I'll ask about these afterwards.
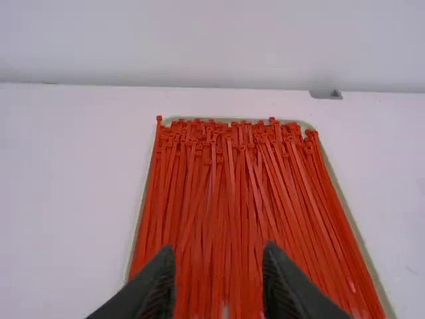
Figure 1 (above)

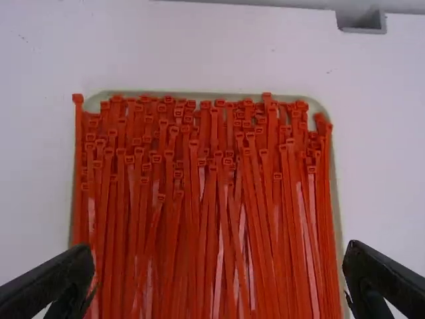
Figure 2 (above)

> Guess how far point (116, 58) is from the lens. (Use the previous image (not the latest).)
The distance from the camera to point (116, 58) is 50.3 centimeters.
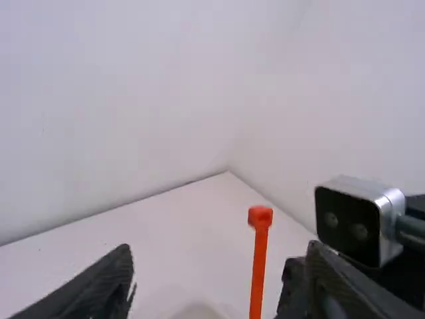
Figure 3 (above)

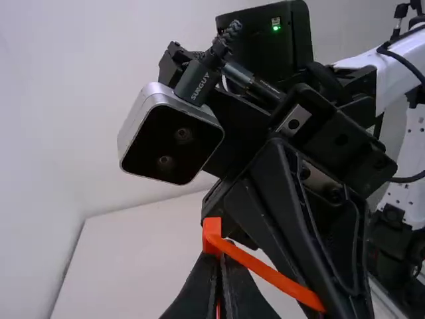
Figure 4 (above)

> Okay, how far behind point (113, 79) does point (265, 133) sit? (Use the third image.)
Point (265, 133) sits deeper in the scene than point (113, 79), by 49.5 centimeters.
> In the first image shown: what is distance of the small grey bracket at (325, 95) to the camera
The camera's distance to the small grey bracket at (325, 95) comes out to 55.2 centimeters.
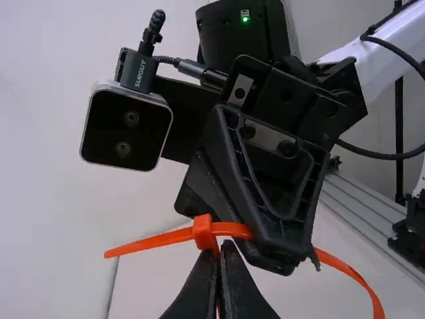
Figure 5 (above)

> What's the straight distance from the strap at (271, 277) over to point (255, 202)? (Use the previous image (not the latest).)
Taking depth into account, the strap at (271, 277) and point (255, 202) are 4.3 centimeters apart.
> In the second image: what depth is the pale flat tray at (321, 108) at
The camera sees the pale flat tray at (321, 108) at a depth of 28.3 centimeters.
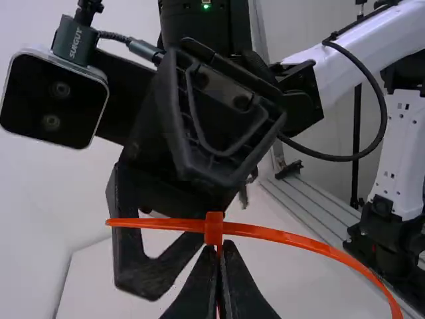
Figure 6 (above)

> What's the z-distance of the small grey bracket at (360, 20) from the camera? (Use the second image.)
Measured from the camera, the small grey bracket at (360, 20) is 33.8 centimeters away.
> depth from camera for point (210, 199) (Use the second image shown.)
Seen from the camera, point (210, 199) lies at a depth of 24.7 centimeters.
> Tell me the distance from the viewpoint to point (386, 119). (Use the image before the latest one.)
Seen from the camera, point (386, 119) lies at a depth of 96.9 centimeters.
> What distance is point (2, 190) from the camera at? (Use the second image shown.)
From where the picture was taken, point (2, 190) is about 23.9 centimeters away.
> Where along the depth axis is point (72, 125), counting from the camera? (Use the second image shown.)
The distance between the lens and point (72, 125) is 25.8 centimeters.
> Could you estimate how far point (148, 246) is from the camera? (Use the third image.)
As far as I can tell, point (148, 246) is 54.4 centimeters from the camera.
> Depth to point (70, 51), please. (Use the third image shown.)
Point (70, 51) is at a depth of 35.7 centimeters.
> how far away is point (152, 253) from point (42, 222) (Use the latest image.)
Measured in 3D, the distance from point (42, 222) to point (152, 253) is 34.7 centimeters.
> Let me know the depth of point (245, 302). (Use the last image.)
Relative to the camera, point (245, 302) sits at a depth of 5.6 centimeters.
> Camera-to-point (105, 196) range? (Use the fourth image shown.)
The camera's distance to point (105, 196) comes out to 90.6 centimeters.
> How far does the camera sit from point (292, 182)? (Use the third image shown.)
Relative to the camera, point (292, 182) sits at a depth of 90.3 centimeters.
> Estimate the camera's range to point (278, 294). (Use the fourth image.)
The distance between the lens and point (278, 294) is 55.2 centimeters.
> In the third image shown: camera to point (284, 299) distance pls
Point (284, 299) is at a depth of 19.4 centimeters.
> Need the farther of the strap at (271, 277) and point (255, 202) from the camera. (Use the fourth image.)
Of the two, the strap at (271, 277) and point (255, 202), the farther is point (255, 202).
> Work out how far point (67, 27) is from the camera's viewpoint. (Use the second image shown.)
Point (67, 27) lies at roughly 27.9 centimeters from the camera.
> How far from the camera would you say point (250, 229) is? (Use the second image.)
As far as I can tell, point (250, 229) is 24.6 centimeters from the camera.
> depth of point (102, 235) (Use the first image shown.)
Point (102, 235) lies at roughly 29.4 centimeters from the camera.
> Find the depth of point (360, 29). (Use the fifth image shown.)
Along the camera's viewing axis, point (360, 29) is 82.0 centimeters out.
